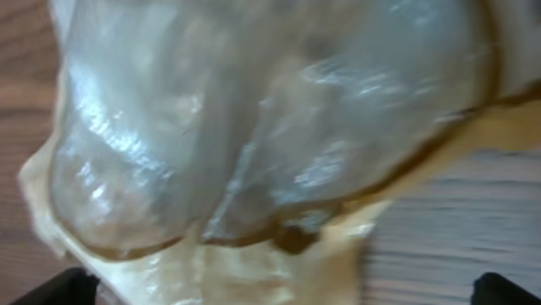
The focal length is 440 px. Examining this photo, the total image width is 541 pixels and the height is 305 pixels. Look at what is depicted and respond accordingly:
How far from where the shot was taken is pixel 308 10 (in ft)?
0.373

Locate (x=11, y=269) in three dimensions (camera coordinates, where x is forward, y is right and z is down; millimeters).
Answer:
(239, -135, 61)

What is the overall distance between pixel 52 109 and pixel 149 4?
69 mm

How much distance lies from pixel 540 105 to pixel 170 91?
10.3 centimetres

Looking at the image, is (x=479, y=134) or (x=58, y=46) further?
(x=58, y=46)

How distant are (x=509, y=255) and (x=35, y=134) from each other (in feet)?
0.581

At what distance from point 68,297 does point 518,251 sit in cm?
11.8

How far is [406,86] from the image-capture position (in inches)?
4.52

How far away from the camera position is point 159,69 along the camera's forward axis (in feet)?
0.440

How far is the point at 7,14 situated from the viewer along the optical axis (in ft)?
0.512

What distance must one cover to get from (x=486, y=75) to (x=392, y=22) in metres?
0.027

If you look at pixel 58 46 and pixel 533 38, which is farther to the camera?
pixel 58 46

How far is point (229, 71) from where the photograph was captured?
127 mm

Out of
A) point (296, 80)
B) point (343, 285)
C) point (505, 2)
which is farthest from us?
point (343, 285)

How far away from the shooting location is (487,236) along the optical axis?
5.04 inches

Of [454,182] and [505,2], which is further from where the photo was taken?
[454,182]

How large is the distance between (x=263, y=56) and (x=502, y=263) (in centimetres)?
9.5

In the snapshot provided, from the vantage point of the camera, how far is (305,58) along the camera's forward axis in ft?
0.391

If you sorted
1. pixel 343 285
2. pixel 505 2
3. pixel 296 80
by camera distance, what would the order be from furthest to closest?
pixel 343 285 > pixel 296 80 > pixel 505 2

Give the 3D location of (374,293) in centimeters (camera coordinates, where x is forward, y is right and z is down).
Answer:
(15.5, 3.7, 4.9)

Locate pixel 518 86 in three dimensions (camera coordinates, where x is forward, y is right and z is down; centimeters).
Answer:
(10.5, 6.2, -1.7)

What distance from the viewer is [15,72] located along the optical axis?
0.168 metres

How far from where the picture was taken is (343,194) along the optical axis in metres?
0.133
